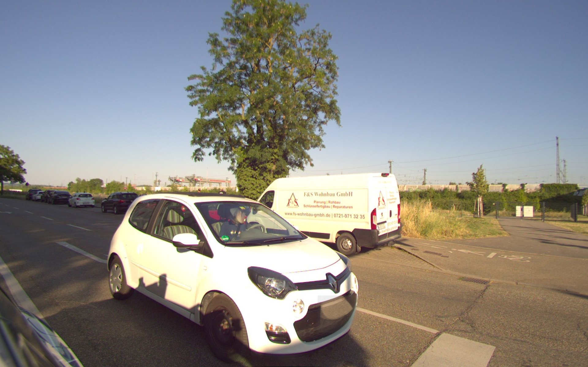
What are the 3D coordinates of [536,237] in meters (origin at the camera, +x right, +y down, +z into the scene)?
(11.50, 2.48, 14.22)

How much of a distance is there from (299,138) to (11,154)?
78.3 m

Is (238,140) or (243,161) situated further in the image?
(238,140)

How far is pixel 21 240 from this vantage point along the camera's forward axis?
356 inches

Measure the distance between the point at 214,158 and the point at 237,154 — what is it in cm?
214

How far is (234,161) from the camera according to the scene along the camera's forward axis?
23.9 metres

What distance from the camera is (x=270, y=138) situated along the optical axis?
21.0 meters

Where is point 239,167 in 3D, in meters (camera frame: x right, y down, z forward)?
(-3.59, -1.03, 22.11)

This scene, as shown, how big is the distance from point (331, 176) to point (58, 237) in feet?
29.2

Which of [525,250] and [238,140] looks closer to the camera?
[525,250]

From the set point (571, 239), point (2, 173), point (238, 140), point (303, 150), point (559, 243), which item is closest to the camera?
point (559, 243)

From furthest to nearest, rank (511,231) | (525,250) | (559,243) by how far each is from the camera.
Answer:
(511,231) > (559,243) > (525,250)

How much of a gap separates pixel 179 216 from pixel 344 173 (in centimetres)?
637

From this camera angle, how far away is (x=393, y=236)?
31.7 ft

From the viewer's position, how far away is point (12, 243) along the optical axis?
8.38m

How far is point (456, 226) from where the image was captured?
13.5 m

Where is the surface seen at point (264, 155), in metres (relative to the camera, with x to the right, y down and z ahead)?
(-1.59, -1.70, 19.57)

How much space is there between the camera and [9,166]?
222 ft

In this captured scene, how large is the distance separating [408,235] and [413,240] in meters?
0.67

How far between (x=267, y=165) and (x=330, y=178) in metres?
12.0

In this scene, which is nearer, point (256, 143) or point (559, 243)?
point (559, 243)

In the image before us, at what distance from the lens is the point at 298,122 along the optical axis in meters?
20.3

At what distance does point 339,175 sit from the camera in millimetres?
9927
